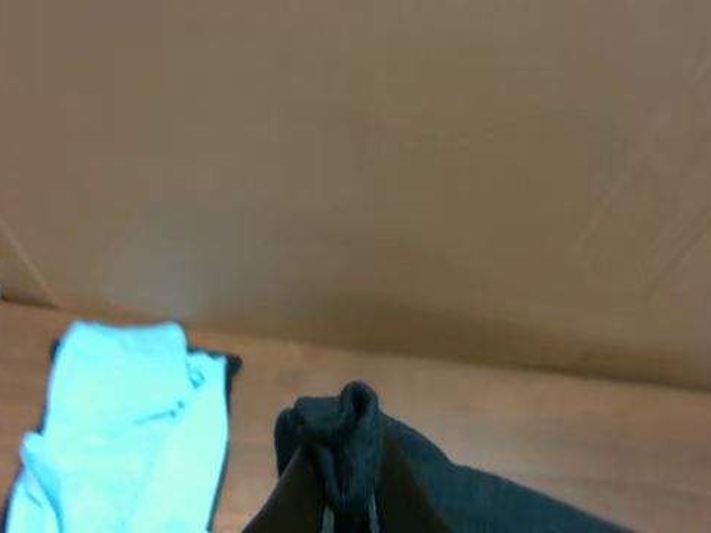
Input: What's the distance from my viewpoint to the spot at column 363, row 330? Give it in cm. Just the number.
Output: 70.1
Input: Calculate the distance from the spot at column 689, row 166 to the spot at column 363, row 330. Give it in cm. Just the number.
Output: 43.6
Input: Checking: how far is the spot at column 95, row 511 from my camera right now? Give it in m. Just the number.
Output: 0.518
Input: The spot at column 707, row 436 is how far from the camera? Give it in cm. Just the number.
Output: 71.4
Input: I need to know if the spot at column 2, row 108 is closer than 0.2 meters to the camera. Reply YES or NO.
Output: NO
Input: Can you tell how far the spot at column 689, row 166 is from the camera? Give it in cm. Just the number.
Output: 45.8
